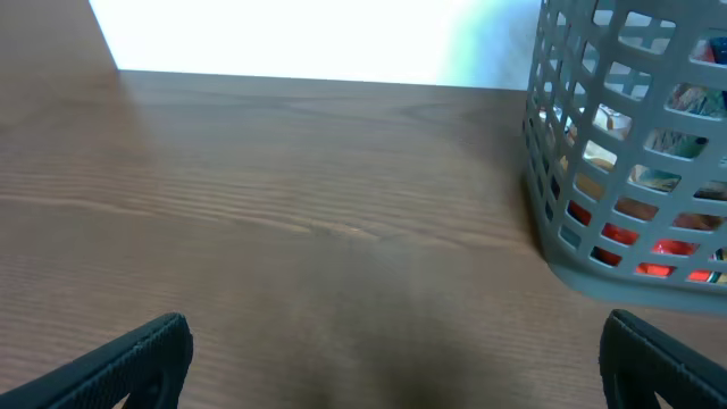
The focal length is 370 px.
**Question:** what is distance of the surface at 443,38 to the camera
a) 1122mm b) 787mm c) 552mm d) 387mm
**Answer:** c) 552mm

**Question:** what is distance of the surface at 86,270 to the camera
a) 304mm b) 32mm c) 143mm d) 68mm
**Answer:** a) 304mm

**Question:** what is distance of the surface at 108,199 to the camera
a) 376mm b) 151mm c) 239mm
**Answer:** a) 376mm

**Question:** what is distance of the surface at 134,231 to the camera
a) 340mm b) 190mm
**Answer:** a) 340mm

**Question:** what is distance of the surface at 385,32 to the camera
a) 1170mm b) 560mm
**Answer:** b) 560mm

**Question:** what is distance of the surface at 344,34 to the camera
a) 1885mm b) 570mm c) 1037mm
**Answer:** b) 570mm

